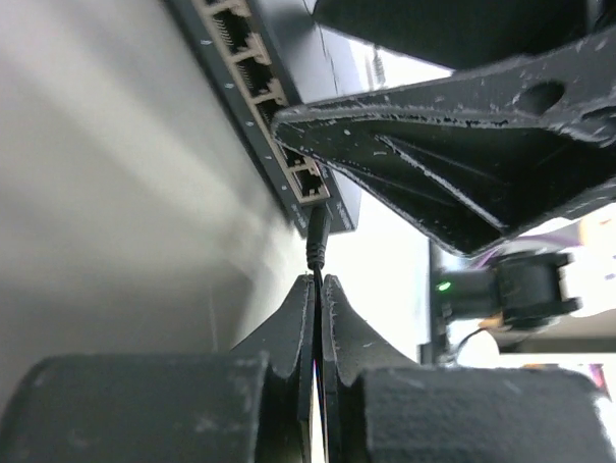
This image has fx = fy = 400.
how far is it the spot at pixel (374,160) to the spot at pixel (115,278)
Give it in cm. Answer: 8.3
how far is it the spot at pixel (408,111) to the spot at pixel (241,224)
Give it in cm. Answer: 7.0
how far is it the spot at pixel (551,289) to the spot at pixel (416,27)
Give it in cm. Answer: 36.0
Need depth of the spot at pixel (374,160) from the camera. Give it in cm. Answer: 12.9
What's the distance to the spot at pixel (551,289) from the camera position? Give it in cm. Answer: 40.7
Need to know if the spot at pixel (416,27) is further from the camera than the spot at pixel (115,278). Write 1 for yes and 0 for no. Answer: 1
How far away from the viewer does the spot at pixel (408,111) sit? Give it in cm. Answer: 10.2
